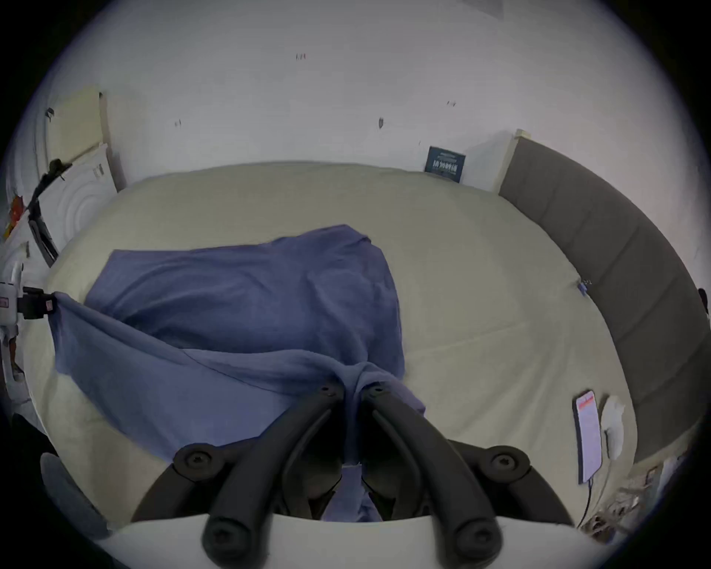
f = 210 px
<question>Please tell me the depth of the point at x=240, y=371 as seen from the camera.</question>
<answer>16.5 centimeters</answer>
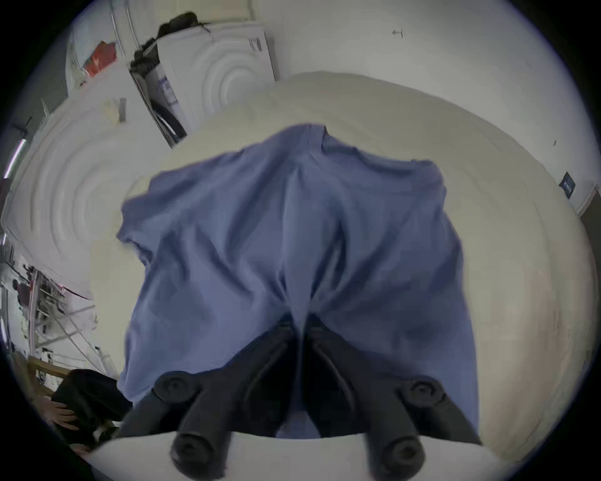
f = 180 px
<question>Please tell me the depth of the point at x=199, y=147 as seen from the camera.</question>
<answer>28.7 centimeters</answer>
